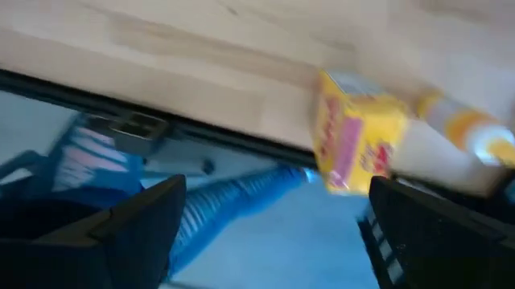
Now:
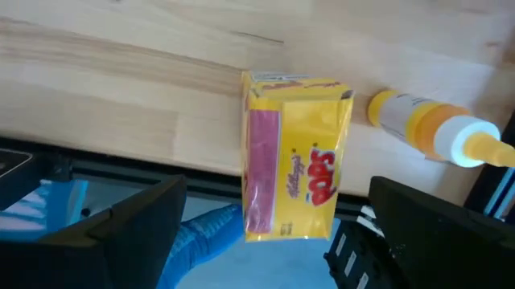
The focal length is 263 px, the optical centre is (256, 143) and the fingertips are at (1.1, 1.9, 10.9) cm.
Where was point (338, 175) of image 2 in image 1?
[390, 158]
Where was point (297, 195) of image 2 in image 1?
[365, 167]
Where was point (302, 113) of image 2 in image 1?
[376, 122]
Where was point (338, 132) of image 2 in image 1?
[395, 134]
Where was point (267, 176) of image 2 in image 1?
[348, 155]
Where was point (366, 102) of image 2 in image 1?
[416, 100]
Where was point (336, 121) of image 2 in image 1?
[395, 128]
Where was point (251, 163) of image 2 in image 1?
[337, 147]
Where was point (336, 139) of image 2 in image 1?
[394, 138]
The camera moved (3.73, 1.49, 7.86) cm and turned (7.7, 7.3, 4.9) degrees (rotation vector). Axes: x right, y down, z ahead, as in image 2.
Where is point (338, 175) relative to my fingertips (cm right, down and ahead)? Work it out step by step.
Same point in image 1: (390, 158)
Lens distortion: small, but there's too little parallax to triangulate reliably
Depth: about 11.0 cm
Right of the camera = (x - centre x) * depth / focal length = (338 - 256) * 11.0 / 263 = 3.4 cm
Down from the camera = (y - centre y) * depth / focal length = (175 - 143) * 11.0 / 263 = 1.3 cm
From the fingertips = (right, down, depth) - fingertips = (3.4, 1.3, 11.0) - (1.1, 1.9, 10.9) = (2.3, -0.6, 0.1) cm
Between the fingers? maybe
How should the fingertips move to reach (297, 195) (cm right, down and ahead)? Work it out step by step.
Same point in image 1: (365, 167)
Lens distortion: small
Without the rotation = (365, 167) rotated by (-7.7, -7.3, -4.9) degrees = (332, 194)
Disparity in x = 332 - 297 = 35 px
Pixels from centre = 332 - 256 = 76 px
Depth = (focal length * move right - pixels from centre * move ahead) / disparity = (263 * 3.73 - 76 * 7.86) / 35 = (980.99 - 597.36) / 35 = 383.63 / 35 = 11.0 cm
Right of the camera = (x - centre x) * depth / focal length = (297 - 256) * 11.0 / 263 = 1.7 cm
Down from the camera = (y - centre y) * depth / focal length = (195 - 143) * 11.0 / 263 = 2.2 cm
From the fingertips = (right, down, depth) - fingertips = (1.7, 2.2, 11.0) - (1.1, 1.9, 10.9) = (0.6, 0.3, 0.1) cm
Between the fingers? yes
